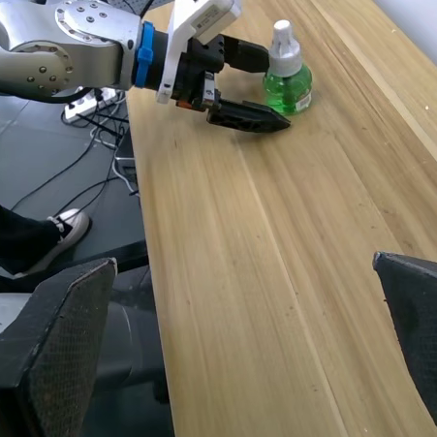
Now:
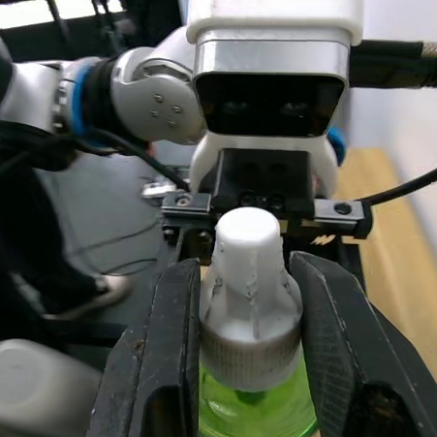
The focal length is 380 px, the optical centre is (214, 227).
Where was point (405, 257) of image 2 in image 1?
[382, 63]
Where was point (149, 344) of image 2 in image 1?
on the gripper
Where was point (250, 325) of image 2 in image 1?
moved
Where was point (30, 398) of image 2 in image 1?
hidden
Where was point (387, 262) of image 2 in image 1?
[364, 74]
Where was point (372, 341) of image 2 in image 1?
on the gripper
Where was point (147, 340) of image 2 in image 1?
on the gripper
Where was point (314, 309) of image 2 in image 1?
on the gripper
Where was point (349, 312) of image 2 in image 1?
on the gripper
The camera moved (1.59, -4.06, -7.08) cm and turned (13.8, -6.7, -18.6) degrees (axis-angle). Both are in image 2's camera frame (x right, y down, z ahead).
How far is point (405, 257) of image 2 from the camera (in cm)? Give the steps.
Match in image 1: (382, 63)
Lens distortion: small
Corrected for the turn = (382, 63) rotated by (-13.8, 6.7, 18.6) degrees = (457, 223)
Parallax in x = 457 − 405 = 52 px
Pixels from centre = 457 − 214 = 243 px
Depth = (focal length × move right − pixels from centre × move ahead) ÷ parallax = (380 × 1.59 − 243 × (-7.08)) ÷ 52 = (604.2 − (-1720.44)) ÷ 52 = 2324.64 ÷ 52 = 44.7 cm
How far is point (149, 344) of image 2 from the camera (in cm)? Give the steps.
Match in image 1: it moves with the camera, so can't triangulate
Depth by eye ≈ 6.5 cm
